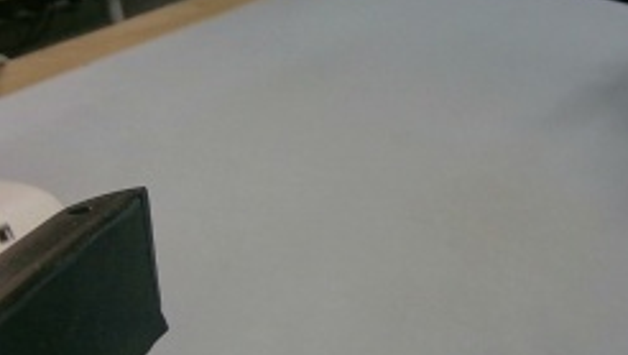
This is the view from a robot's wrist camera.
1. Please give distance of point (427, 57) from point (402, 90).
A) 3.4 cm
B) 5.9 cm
B) 5.9 cm
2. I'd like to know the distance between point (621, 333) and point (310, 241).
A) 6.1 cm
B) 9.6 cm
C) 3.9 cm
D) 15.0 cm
D) 15.0 cm
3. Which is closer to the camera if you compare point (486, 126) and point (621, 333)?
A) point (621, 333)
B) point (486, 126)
A) point (621, 333)
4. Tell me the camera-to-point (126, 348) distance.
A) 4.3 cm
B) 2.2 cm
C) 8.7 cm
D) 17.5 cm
C) 8.7 cm
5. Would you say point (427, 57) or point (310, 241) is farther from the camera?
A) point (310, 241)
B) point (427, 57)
B) point (427, 57)
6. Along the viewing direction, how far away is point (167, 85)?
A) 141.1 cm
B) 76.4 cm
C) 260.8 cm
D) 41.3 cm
D) 41.3 cm
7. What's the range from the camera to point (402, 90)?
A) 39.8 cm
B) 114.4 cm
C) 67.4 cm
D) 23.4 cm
A) 39.8 cm
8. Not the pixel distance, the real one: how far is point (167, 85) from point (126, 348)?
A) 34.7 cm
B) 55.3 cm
A) 34.7 cm
